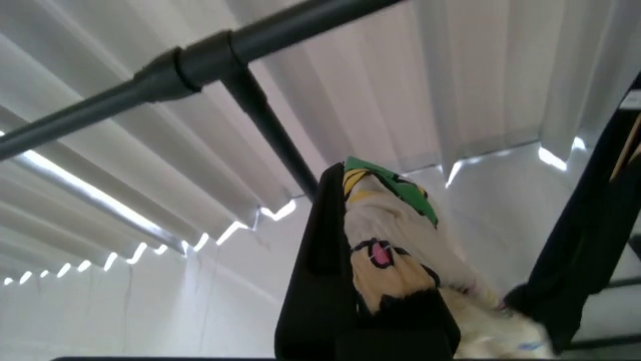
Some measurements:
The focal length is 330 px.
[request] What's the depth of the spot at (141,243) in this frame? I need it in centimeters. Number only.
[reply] 170.2
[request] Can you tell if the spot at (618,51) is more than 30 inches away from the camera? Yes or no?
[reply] yes
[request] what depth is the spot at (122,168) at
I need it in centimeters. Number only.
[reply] 119.7
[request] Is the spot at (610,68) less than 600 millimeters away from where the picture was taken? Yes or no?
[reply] no
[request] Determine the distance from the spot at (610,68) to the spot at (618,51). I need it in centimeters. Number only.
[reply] 5.8
